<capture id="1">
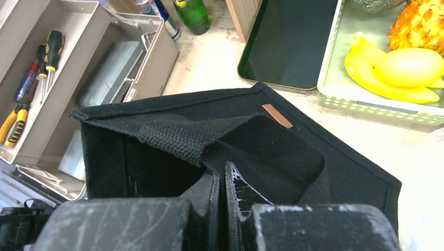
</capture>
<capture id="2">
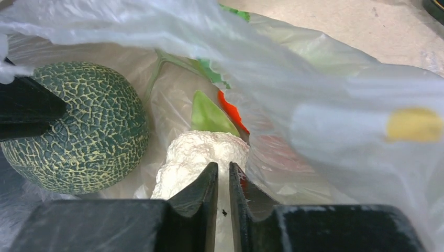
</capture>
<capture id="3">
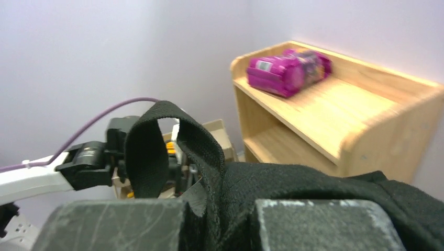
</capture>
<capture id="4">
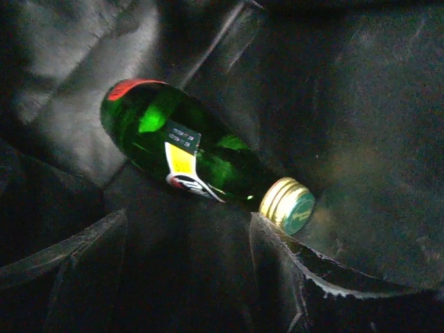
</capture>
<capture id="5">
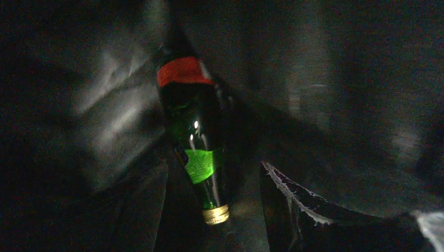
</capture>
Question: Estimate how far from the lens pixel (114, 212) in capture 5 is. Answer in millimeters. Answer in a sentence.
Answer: That's 77 mm.

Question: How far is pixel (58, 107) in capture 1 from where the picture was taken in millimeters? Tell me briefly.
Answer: Maybe 484 mm.

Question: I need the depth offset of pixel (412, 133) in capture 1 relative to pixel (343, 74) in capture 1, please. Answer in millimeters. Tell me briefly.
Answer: Close to -63 mm.

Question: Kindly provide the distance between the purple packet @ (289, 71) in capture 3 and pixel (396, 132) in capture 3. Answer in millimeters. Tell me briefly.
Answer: Looks like 222 mm.

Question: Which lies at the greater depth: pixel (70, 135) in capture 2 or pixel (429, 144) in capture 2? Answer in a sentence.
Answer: Pixel (429, 144) in capture 2 is deeper.

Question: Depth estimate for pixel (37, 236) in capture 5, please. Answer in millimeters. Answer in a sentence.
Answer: It's roughly 48 mm from the lens.

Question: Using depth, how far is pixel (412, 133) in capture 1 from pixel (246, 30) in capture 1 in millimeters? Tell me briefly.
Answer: Best guess: 387 mm.

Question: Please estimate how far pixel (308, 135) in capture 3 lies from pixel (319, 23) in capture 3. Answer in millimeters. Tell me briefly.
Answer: 323 mm or so.

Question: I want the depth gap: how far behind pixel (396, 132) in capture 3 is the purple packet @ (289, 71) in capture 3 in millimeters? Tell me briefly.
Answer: By about 124 mm.

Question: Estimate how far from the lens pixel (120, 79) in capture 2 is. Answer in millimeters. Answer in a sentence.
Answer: The depth is 196 mm.

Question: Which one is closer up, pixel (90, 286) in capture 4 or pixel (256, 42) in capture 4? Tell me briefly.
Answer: Pixel (90, 286) in capture 4, by the look of it.

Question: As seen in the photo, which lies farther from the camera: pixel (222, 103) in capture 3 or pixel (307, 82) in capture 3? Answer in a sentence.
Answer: My answer is pixel (222, 103) in capture 3.

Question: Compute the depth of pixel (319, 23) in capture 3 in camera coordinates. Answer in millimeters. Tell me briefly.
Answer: 551 mm from the camera.

